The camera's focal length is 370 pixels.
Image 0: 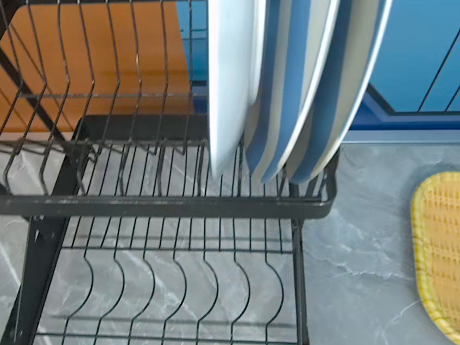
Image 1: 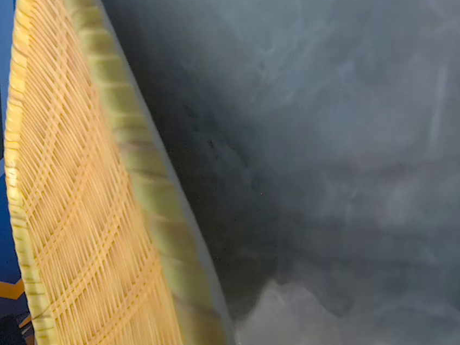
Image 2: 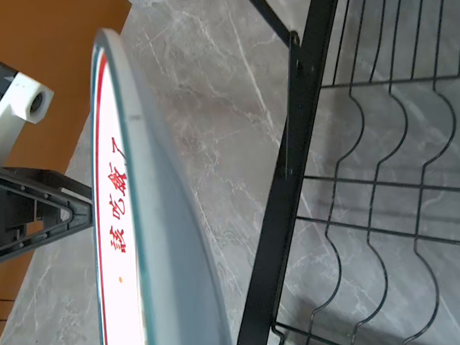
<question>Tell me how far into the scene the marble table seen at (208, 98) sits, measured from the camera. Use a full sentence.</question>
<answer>In this image, the depth of the marble table seen at (208, 98) is roughly 49.8 centimeters.</answer>
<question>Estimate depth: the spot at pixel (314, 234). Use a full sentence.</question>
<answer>The spot at pixel (314, 234) appears at a camera distance of 35.7 centimeters.</answer>
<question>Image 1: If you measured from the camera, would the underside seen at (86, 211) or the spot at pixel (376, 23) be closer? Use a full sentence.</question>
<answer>Between the underside seen at (86, 211) and the spot at pixel (376, 23), the one more in the foreground is the spot at pixel (376, 23).</answer>
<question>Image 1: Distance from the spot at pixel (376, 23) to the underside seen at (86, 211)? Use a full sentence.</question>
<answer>The distance from the underside seen at (86, 211) to the spot at pixel (376, 23) is 13.5 centimeters.</answer>
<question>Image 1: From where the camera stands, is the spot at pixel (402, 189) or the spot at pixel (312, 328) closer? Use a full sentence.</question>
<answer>Of the spot at pixel (402, 189) and the spot at pixel (312, 328), the lower depth value goes to the spot at pixel (402, 189).</answer>
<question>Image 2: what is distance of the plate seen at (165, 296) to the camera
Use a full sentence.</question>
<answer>The z-distance from the camera to the plate seen at (165, 296) is 6.4 centimeters.</answer>
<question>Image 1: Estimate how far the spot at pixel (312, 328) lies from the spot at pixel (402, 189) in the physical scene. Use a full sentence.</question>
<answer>The vector from the spot at pixel (402, 189) to the spot at pixel (312, 328) has a length of 5.1 centimeters.</answer>
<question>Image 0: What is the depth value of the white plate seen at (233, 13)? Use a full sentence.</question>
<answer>Looking through the camera, the white plate seen at (233, 13) is about 14.3 centimeters away.</answer>
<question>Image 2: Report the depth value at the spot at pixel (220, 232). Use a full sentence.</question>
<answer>The distance from the camera to the spot at pixel (220, 232) is 42.3 centimeters.</answer>
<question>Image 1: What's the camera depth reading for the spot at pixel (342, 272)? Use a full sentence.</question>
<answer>The picture puts the spot at pixel (342, 272) at a depth of 9.8 centimeters.</answer>
